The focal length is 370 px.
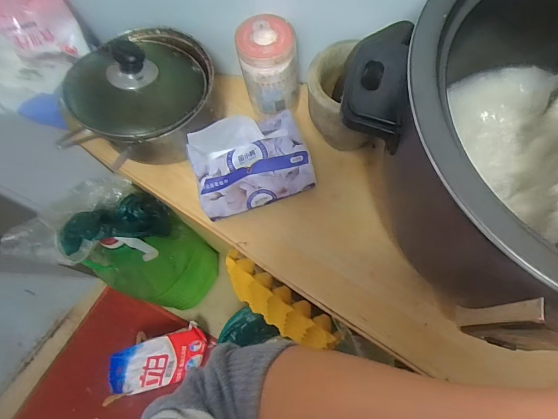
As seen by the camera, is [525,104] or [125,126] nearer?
[525,104]

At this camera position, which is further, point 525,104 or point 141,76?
point 141,76

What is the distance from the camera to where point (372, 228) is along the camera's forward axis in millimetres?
463

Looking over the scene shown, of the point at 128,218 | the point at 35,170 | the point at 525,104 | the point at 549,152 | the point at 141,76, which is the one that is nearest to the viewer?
the point at 549,152

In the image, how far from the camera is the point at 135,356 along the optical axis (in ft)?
3.347

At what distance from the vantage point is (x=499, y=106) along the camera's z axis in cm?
38.4

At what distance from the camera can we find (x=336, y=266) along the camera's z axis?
45.1 cm

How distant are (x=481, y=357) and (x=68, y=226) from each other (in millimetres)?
723

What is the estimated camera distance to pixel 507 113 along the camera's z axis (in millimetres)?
383

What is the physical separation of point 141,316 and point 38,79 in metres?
1.090

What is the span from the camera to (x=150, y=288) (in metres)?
0.971

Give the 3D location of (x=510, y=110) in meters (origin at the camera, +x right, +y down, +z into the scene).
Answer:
(0.249, -0.106, 0.383)

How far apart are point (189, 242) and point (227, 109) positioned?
57.5 cm

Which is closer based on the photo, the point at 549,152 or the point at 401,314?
the point at 549,152

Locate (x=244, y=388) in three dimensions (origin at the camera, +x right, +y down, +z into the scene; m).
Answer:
(-0.020, 0.106, 0.221)

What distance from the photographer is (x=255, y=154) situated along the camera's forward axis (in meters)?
0.443

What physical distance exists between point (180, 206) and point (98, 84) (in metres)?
0.182

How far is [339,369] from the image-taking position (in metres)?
0.215

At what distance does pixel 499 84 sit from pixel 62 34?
21.95 inches

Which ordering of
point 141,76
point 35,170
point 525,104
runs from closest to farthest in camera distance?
1. point 525,104
2. point 141,76
3. point 35,170

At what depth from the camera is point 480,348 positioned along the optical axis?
0.398 meters

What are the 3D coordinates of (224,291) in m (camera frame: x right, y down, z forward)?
(-0.185, 0.282, 1.289)

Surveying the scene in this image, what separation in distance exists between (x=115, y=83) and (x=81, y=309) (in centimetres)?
114.3
